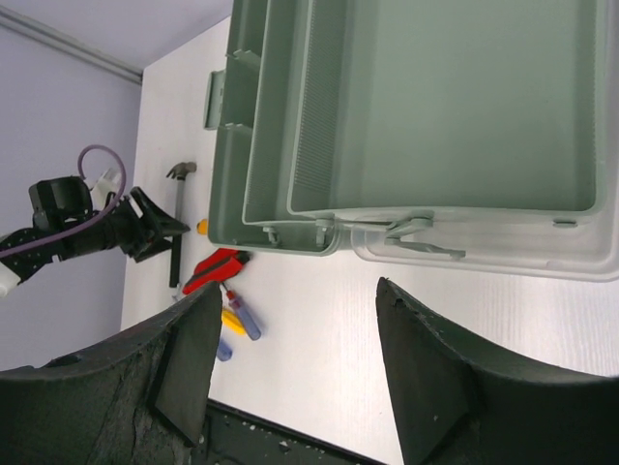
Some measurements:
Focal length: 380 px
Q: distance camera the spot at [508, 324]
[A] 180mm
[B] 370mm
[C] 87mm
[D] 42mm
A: B
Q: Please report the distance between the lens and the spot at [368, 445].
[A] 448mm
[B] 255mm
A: A
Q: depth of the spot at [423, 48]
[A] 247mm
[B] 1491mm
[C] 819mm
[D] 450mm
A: A
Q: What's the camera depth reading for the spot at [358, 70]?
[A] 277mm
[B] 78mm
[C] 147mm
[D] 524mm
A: A
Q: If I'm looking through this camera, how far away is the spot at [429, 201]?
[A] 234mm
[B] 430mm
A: A
